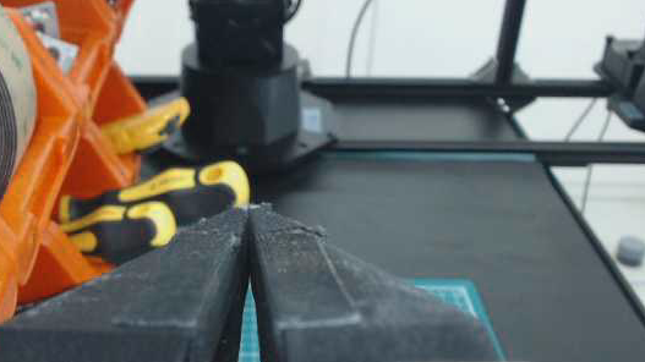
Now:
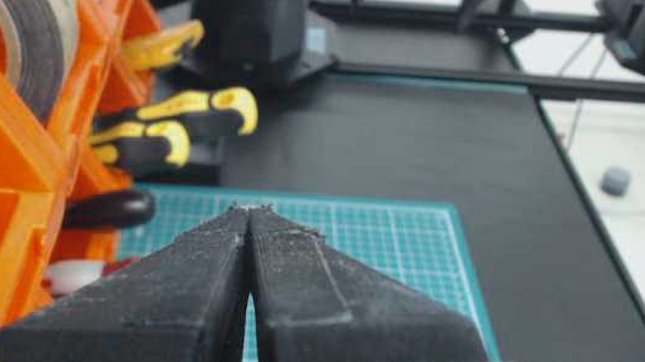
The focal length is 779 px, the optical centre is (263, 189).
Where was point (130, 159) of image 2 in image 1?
[110, 245]
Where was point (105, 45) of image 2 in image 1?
[72, 117]
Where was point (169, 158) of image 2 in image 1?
[154, 241]
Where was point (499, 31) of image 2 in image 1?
[499, 101]
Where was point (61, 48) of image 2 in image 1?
[13, 115]
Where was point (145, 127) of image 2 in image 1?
[126, 210]
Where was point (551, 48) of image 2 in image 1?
[554, 115]
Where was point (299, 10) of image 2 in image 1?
[292, 90]
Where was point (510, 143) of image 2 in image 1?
[524, 212]
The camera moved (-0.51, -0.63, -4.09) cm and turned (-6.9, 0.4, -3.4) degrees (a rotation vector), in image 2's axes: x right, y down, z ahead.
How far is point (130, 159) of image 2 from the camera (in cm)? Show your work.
Match in image 1: (110, 245)
Lens distortion: small
Corrected for the turn = (110, 245) rotated by (6.9, -0.4, 3.4) degrees = (104, 142)
Disparity in x = 104 - 130 = -26 px
Pixels from centre = 104 - 263 = -159 px
Depth = (focal length * move right - pixels from centre * move ahead) / disparity = (779 * (-0.51) - (-159) * (-4.09)) / (-26) = (-397.29 - 650.31) / (-26) = -1047.6 / (-26) = 40.3 cm
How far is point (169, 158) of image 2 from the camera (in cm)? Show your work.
Match in image 1: (154, 241)
Lens distortion: small
Corrected for the turn = (154, 241) rotated by (6.9, -0.4, 3.4) degrees = (148, 140)
Disparity in x = 148 - 169 = -21 px
Pixels from centre = 148 - 263 = -115 px
Depth = (focal length * move right - pixels from centre * move ahead) / disparity = (779 * (-0.51) - (-115) * (-4.09)) / (-21) = (-397.29 - 470.35) / (-21) = -867.64 / (-21) = 41.3 cm
